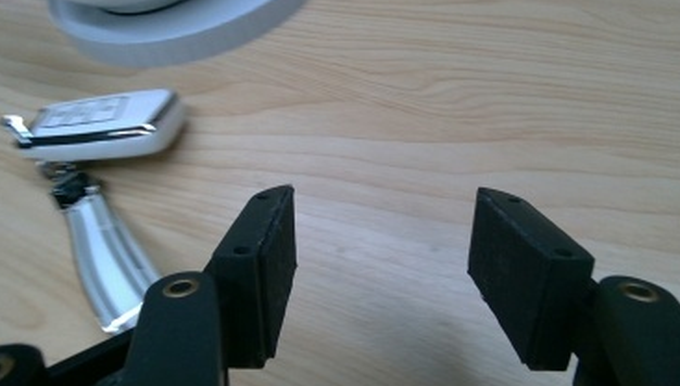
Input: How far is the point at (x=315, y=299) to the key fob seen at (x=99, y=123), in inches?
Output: 4.5 in.
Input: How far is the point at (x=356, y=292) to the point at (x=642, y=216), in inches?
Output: 4.1 in.
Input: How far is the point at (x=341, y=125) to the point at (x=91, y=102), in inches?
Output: 4.3 in.
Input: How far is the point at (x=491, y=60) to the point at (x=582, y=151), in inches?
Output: 2.5 in.
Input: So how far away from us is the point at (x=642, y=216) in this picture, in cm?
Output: 13.9 cm.
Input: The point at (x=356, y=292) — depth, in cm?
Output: 13.6 cm.
